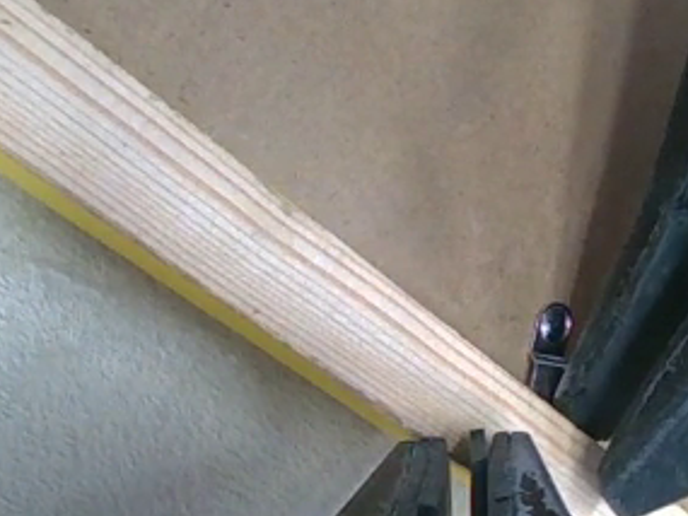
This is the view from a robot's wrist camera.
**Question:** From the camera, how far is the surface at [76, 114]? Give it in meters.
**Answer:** 0.122 meters.

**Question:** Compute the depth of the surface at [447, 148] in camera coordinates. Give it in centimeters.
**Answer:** 15.4 centimeters.

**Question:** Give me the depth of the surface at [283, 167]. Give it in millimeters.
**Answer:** 143 millimeters.

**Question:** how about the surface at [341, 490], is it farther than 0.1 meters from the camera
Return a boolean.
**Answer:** True

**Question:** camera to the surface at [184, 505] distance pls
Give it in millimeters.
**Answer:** 148 millimeters.

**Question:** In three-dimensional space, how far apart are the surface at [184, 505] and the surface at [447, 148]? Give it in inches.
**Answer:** 2.5 inches.

